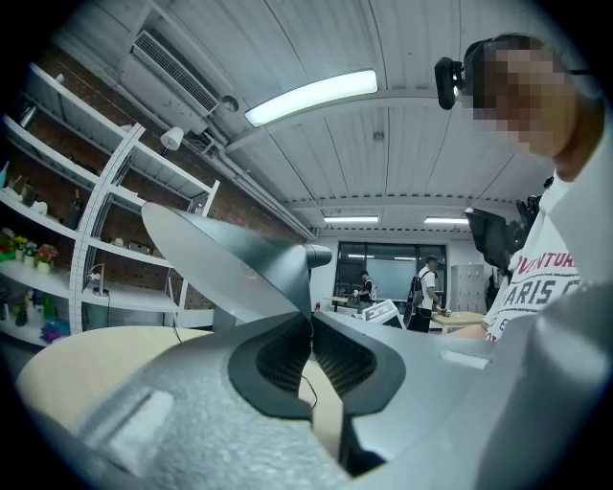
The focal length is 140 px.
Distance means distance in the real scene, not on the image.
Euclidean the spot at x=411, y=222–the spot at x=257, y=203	380 cm
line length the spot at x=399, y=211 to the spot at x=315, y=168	218 cm
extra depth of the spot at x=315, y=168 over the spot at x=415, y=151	78 cm
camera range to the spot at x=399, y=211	296 cm
